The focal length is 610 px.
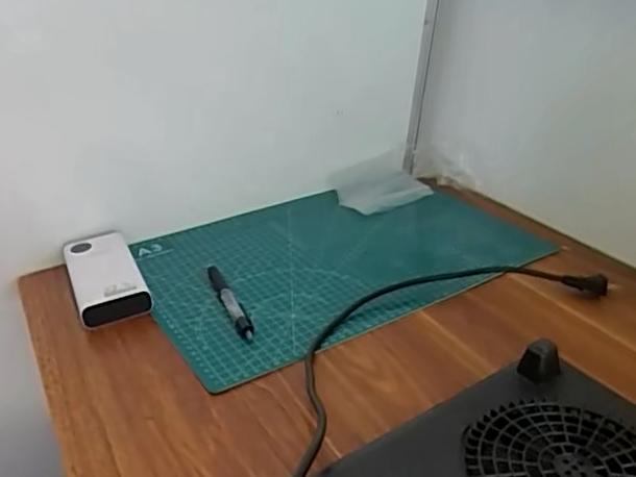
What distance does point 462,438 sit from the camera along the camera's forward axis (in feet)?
1.280

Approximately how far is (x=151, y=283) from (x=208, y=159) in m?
0.316

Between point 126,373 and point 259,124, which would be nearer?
point 126,373

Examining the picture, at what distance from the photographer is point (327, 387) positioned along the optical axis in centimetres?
50.4

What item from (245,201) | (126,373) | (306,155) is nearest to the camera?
(126,373)

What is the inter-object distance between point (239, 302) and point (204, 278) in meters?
0.060

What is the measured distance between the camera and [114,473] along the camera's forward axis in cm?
43.1

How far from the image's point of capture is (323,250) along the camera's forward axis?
2.352 ft

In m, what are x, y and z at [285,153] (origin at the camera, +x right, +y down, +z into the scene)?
(-0.049, -0.127, 0.910)

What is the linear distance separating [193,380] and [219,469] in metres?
0.096

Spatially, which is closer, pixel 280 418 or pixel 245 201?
pixel 280 418

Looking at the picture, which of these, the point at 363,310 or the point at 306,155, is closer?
the point at 363,310

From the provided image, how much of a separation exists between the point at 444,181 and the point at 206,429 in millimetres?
562

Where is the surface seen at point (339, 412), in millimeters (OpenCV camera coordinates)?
(17, 139, 485)

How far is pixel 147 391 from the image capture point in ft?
1.675

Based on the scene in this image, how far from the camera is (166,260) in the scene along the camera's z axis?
71.8 centimetres

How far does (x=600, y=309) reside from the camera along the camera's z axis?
24.06 inches

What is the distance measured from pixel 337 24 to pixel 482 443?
381 millimetres

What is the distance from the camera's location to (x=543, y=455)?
0.373 meters

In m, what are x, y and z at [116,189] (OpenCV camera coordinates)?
(-0.366, -0.090, 1.105)

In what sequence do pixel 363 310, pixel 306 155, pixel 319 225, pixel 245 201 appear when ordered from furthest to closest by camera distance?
pixel 245 201 > pixel 306 155 > pixel 319 225 > pixel 363 310

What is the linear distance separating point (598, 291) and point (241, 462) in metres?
0.403

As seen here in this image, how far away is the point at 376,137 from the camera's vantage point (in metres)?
0.947
